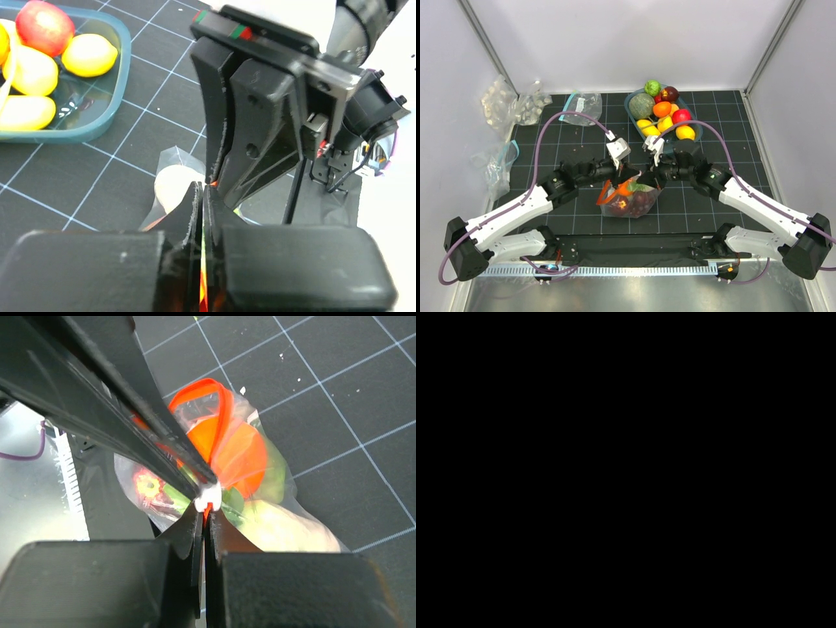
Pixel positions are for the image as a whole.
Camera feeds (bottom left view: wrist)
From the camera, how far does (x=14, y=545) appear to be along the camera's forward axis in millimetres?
428

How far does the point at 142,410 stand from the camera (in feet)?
0.260

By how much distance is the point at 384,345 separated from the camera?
1.107 ft

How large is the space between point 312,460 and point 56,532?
1.338 ft

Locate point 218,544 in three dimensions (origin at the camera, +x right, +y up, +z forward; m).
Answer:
(0.003, -0.022, 0.076)

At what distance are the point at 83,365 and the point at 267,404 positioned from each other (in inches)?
12.78

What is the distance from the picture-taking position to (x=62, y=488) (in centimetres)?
42.8

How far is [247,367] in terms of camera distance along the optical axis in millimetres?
388

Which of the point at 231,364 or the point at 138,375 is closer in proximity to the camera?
the point at 138,375

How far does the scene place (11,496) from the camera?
456 mm

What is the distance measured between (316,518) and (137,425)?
0.945ft

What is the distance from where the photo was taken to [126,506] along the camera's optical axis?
38.5 centimetres

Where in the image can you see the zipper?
[225,414]

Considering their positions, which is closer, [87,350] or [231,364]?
[87,350]

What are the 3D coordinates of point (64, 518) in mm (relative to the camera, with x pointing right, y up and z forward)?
(-236, -76, 413)

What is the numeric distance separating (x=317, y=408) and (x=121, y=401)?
0.324 meters

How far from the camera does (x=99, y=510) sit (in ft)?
1.303

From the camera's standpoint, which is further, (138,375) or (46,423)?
(46,423)
